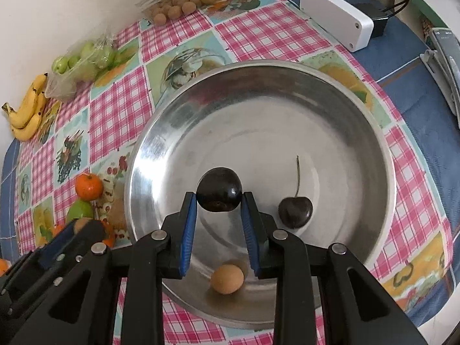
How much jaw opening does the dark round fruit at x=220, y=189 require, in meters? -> around 0.027 m
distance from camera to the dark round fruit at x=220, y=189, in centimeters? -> around 11.3 cm
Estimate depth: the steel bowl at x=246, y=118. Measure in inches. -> around 7.6 in
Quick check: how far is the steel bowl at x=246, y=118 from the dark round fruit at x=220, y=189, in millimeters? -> around 99 mm
